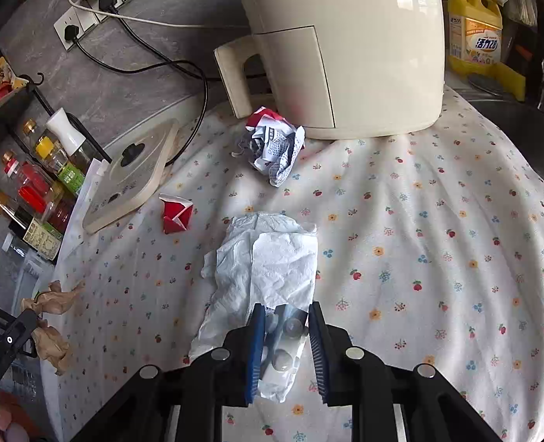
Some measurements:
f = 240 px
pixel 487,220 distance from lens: 0.143 m
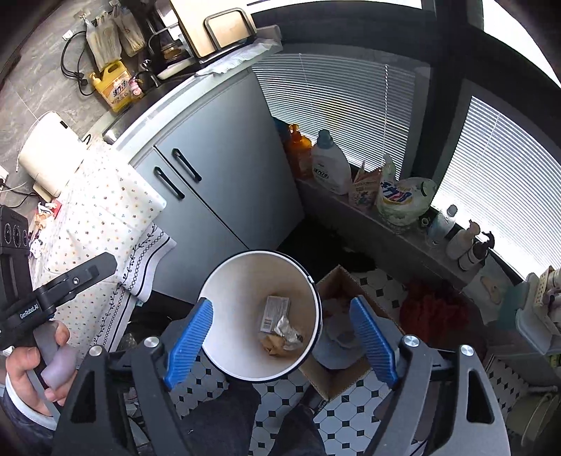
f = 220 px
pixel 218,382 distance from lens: 0.936 m
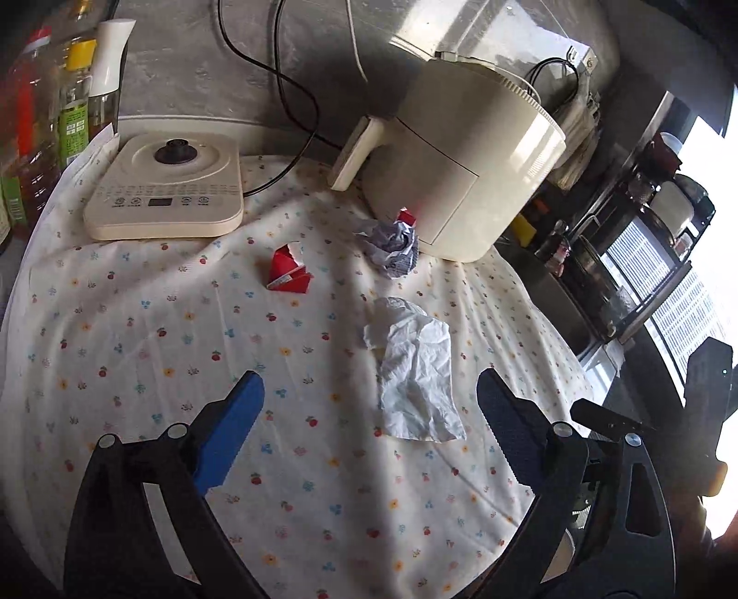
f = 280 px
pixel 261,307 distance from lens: 0.218 m
